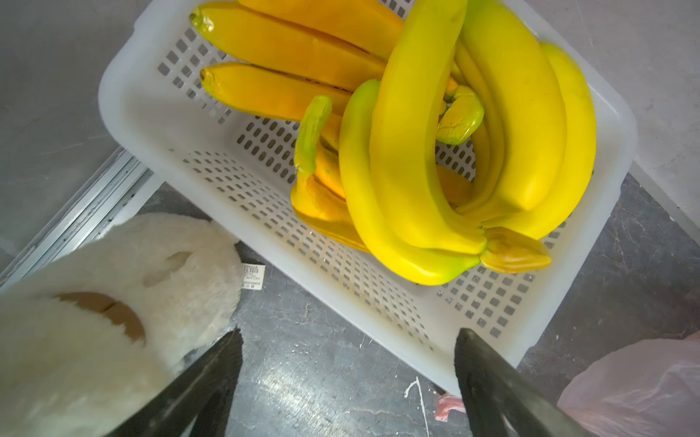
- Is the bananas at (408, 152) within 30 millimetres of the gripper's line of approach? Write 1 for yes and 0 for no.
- 0
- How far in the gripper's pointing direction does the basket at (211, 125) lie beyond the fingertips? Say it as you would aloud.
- One hundred sixty-six millimetres
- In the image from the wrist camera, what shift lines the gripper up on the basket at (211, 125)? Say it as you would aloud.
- One hundred twenty-four millimetres left, fifty-one millimetres up
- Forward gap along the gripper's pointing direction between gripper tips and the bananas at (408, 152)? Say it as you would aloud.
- Eighty-eight millimetres
